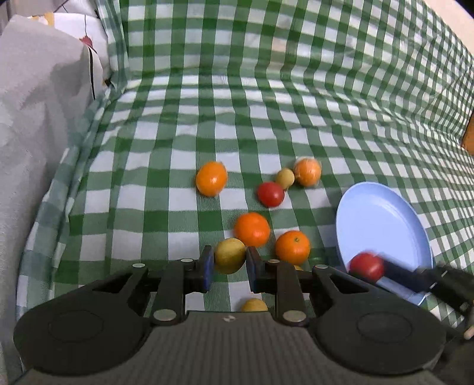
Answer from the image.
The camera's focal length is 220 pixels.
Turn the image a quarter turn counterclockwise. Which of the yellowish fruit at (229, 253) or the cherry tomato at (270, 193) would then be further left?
the cherry tomato
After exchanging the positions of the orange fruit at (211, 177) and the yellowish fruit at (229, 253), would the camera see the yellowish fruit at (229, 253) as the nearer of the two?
no
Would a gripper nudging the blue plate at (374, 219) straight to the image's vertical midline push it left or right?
left
